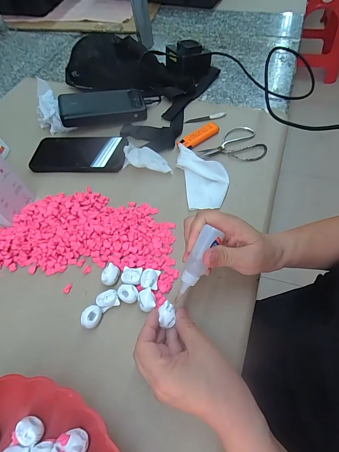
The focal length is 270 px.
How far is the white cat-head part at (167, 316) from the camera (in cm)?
28.7
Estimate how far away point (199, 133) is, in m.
0.47
